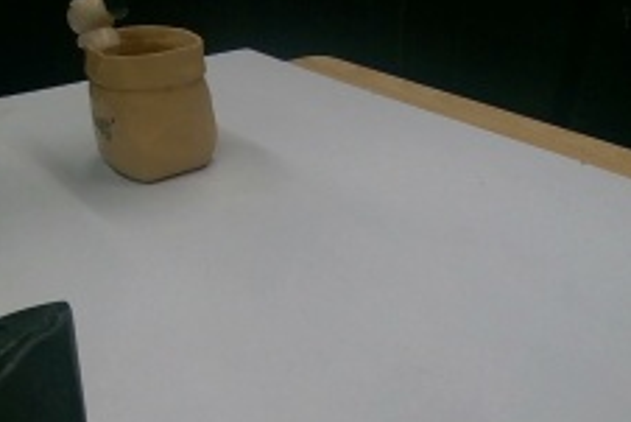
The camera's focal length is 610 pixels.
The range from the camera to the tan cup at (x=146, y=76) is 34.4 cm.
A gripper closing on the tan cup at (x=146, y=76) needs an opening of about 7.0 cm.
